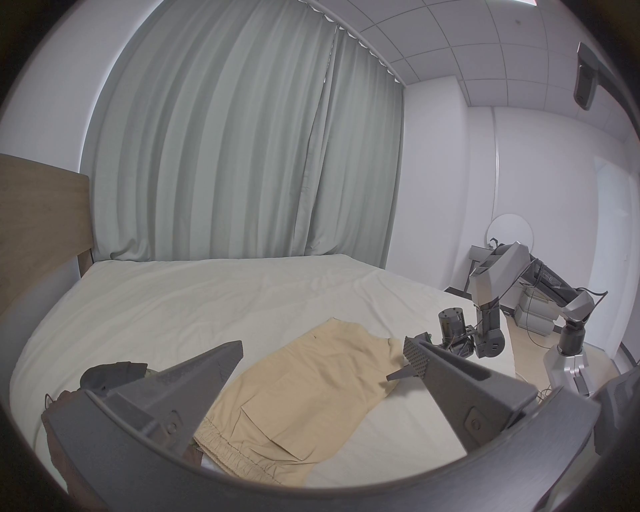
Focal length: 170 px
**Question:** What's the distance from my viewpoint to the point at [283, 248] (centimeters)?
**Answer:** 139.5 cm

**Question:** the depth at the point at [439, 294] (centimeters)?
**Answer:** 95.0 cm

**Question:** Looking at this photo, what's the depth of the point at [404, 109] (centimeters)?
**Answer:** 178.6 cm

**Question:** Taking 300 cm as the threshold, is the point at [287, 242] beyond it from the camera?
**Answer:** no

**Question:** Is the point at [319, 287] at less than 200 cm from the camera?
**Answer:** yes

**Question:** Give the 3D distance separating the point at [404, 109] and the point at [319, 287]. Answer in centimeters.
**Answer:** 265.9 cm

